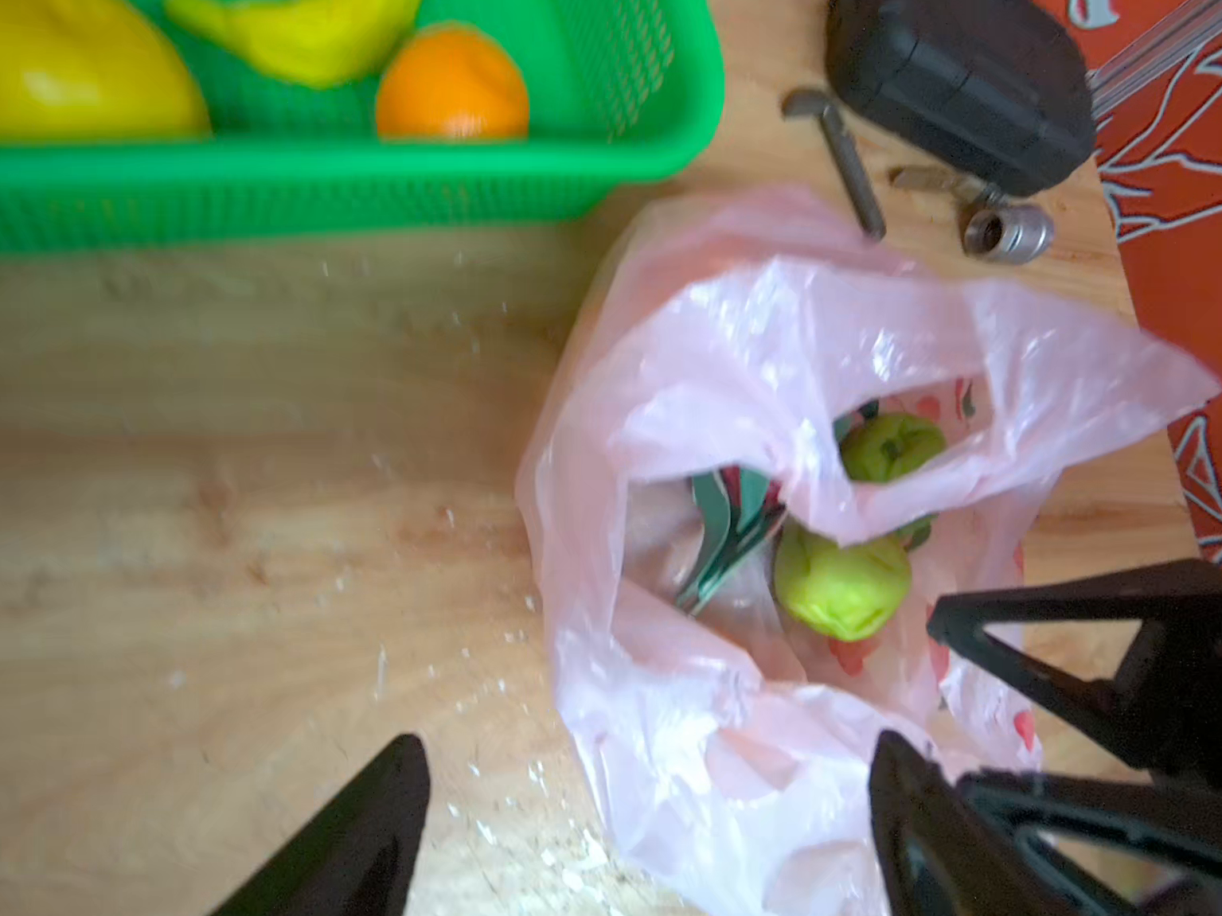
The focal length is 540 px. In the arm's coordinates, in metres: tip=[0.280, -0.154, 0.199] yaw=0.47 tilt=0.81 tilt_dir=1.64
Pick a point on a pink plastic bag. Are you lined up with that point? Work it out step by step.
Pink plastic bag: at (756, 322)
Where the gripper would land, going straight down: (491, 666)
Offset right in the picture ≈ 0.058 m
Offset up in the picture ≈ 0.112 m
Picture right, in the arm's axes = (cos(yaw), sin(yaw)) = (cos(0.47), sin(0.47)) = (0.892, 0.453)
Picture up, in the arm's axes = (-sin(yaw), cos(yaw)) = (-0.453, 0.892)
Move = offset right * picture right + offset up * picture up = 0.058 * (0.892, 0.453) + 0.112 * (-0.453, 0.892) = (0.001, 0.126) m
New position = tip + move = (0.280, -0.154) + (0.001, 0.126) = (0.281, -0.028) m
Distance to move = sqrt(0.001^2 + 0.126^2) = 0.126 m
Lined up (within 0.02 m)? 0.126 >= 0.02, so no
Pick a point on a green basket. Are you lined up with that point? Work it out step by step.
Green basket: at (294, 166)
Where the gripper would land, going straight down: (491, 666)
Offset right in the picture ≈ -0.089 m
Offset up in the picture ≈ 0.160 m
Picture right, in the arm's axes = (cos(yaw), sin(yaw)) = (cos(0.47), sin(0.47)) = (0.892, 0.453)
Picture up, in the arm's axes = (-sin(yaw), cos(yaw)) = (-0.453, 0.892)
Move = offset right * picture right + offset up * picture up = -0.089 * (0.892, 0.453) + 0.160 * (-0.453, 0.892) = (-0.152, 0.102) m
New position = tip + move = (0.280, -0.154) + (-0.152, 0.102) = (0.128, -0.052) m
Distance to move = sqrt((-0.152)^2 + 0.102^2) = 0.183 m
Lined up (within 0.02 m)? 0.183 >= 0.02, so no
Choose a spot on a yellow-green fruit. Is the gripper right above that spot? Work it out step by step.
Yellow-green fruit: at (841, 587)
Where the gripper would land, going straight down: (491, 666)
Offset right in the picture ≈ 0.163 m
Offset up in the picture ≈ 0.035 m
Picture right, in the arm's axes = (cos(yaw), sin(yaw)) = (cos(0.47), sin(0.47)) = (0.892, 0.453)
Picture up, in the arm's axes = (-sin(yaw), cos(yaw)) = (-0.453, 0.892)
Move = offset right * picture right + offset up * picture up = 0.163 * (0.892, 0.453) + 0.035 * (-0.453, 0.892) = (0.130, 0.105) m
New position = tip + move = (0.280, -0.154) + (0.130, 0.105) = (0.410, -0.049) m
Distance to move = sqrt(0.130^2 + 0.105^2) = 0.167 m
Lined up (within 0.02 m)? 0.167 >= 0.02, so no
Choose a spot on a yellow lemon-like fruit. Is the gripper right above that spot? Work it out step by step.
Yellow lemon-like fruit: at (35, 67)
Where the gripper would land, going straight down: (491, 666)
Offset right in the picture ≈ -0.171 m
Offset up in the picture ≈ 0.188 m
Picture right, in the arm's axes = (cos(yaw), sin(yaw)) = (cos(0.47), sin(0.47)) = (0.892, 0.453)
Picture up, in the arm's axes = (-sin(yaw), cos(yaw)) = (-0.453, 0.892)
Move = offset right * picture right + offset up * picture up = -0.171 * (0.892, 0.453) + 0.188 * (-0.453, 0.892) = (-0.238, 0.090) m
New position = tip + move = (0.280, -0.154) + (-0.238, 0.090) = (0.042, -0.064) m
Distance to move = sqrt((-0.238)^2 + 0.090^2) = 0.254 m
Lined up (within 0.02 m)? 0.254 >= 0.02, so no
